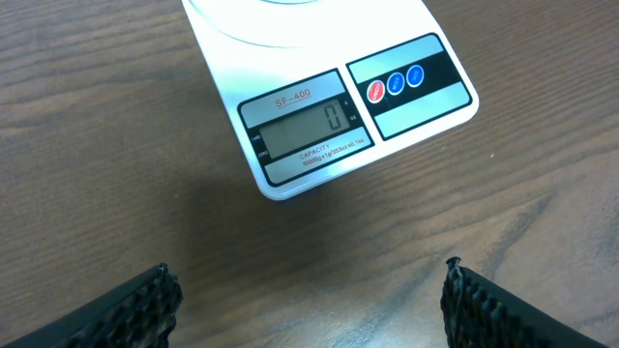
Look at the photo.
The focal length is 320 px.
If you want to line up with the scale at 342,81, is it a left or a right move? Right
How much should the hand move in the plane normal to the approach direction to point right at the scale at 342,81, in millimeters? 20 millimeters to the right / 38 millimeters up
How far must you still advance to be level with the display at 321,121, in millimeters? 115 millimeters
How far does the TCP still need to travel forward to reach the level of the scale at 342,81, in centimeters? 13 centimeters
